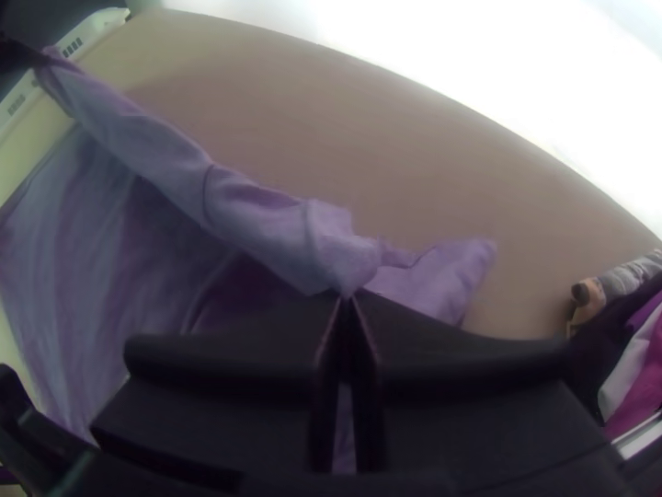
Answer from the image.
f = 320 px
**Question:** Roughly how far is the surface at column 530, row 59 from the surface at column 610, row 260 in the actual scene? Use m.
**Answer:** Around 0.293 m.

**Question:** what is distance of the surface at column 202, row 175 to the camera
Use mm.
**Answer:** Around 198 mm.

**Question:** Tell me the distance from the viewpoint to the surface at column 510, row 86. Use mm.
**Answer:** Around 337 mm.

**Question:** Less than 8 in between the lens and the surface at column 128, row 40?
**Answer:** No.

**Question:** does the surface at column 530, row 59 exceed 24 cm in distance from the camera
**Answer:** Yes.

